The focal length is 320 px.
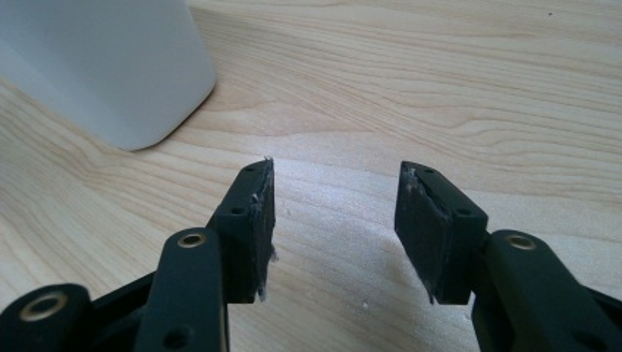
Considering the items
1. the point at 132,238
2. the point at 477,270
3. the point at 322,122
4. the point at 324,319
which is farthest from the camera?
the point at 322,122

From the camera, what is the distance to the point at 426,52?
0.177 meters

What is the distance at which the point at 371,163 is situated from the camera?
14.2cm

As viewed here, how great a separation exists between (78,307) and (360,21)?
7.97 inches

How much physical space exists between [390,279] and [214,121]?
0.117 meters

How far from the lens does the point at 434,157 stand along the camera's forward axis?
0.139 metres

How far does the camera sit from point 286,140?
0.156m

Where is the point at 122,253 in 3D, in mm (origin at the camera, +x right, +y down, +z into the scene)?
(-80, 33, 134)

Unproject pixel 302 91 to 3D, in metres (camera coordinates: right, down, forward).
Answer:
(-0.004, -0.045, 0.173)

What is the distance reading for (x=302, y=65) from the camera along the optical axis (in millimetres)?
184

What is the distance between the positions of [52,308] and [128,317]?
0.56 inches

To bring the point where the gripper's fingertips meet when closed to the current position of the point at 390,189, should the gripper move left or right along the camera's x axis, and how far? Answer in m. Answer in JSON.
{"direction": "right", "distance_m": 0.025}

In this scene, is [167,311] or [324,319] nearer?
[167,311]

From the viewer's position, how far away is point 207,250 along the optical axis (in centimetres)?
6.6

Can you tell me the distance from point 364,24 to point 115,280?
19.1 centimetres

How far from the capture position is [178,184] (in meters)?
0.150

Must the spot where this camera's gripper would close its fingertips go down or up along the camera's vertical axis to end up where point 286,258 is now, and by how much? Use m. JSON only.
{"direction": "down", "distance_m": 0.026}

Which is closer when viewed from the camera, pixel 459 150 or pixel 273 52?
pixel 459 150

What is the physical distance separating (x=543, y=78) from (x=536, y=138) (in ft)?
0.130

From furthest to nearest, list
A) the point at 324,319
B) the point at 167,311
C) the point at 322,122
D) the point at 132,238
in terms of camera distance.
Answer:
1. the point at 322,122
2. the point at 132,238
3. the point at 324,319
4. the point at 167,311

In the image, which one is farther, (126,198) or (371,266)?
(126,198)

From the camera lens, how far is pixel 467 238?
0.237 feet

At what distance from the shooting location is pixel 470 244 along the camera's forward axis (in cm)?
7.3

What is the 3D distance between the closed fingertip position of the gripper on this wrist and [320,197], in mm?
24

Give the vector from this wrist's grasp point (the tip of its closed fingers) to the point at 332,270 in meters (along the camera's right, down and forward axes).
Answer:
(-0.001, 0.029, 0.007)

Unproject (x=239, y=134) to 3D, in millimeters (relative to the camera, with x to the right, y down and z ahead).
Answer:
(-36, -21, 162)
